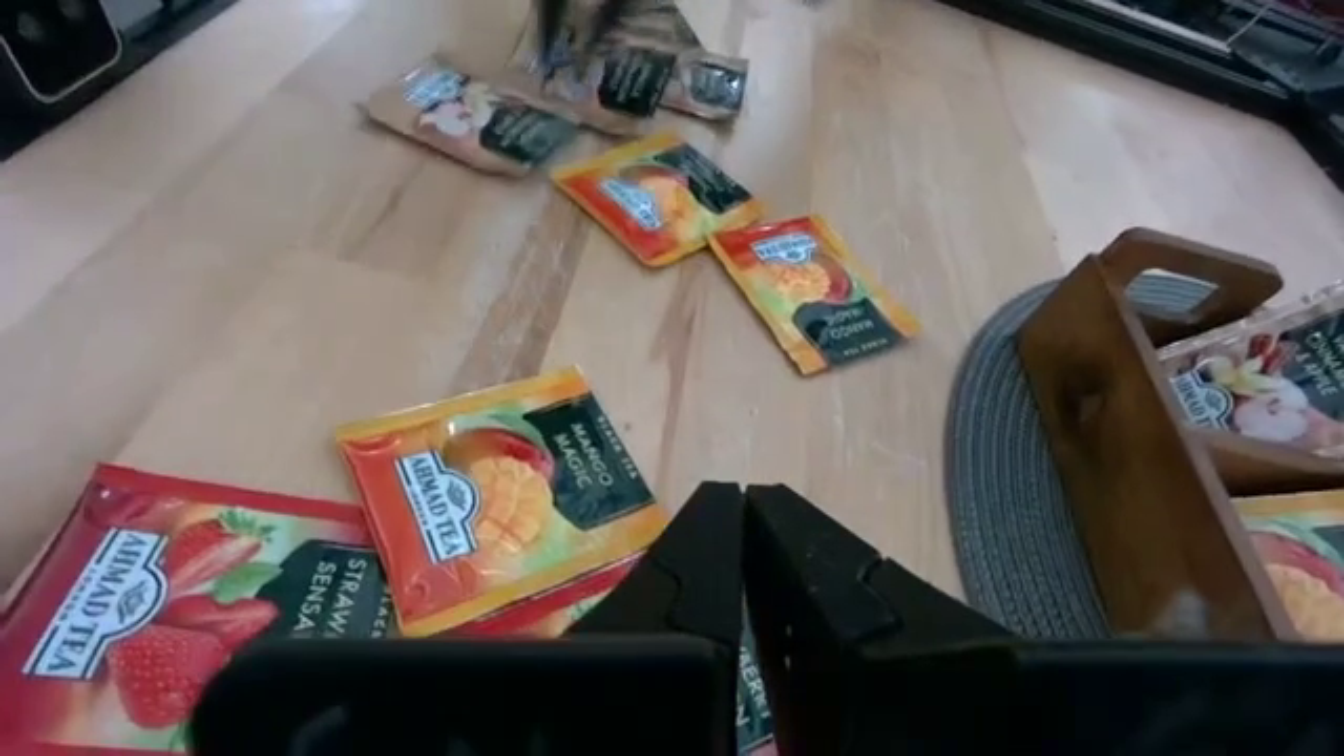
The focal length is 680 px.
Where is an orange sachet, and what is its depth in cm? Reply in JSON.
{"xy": [505, 494], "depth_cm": 18.8}
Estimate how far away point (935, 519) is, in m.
0.229
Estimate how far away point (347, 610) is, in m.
0.160
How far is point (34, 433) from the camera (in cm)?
17.0
